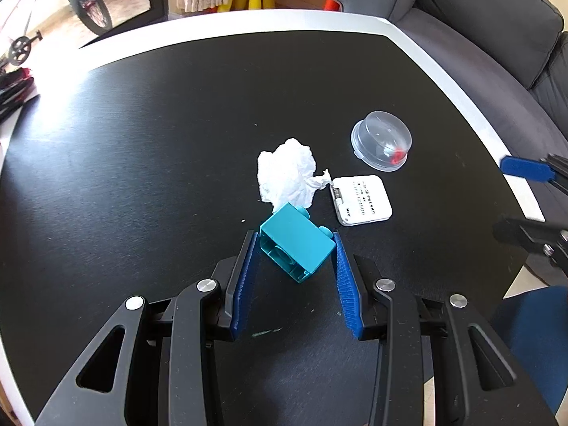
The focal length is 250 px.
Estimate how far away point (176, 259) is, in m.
0.15
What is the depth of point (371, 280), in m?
0.08
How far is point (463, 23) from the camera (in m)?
0.67
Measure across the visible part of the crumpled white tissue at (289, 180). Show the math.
Real size: about 5.0 cm
Edge pixels: (267, 151), (310, 206)
Size in the image = sqrt((310 - 267)^2 + (206 - 151)^2) = 70 px
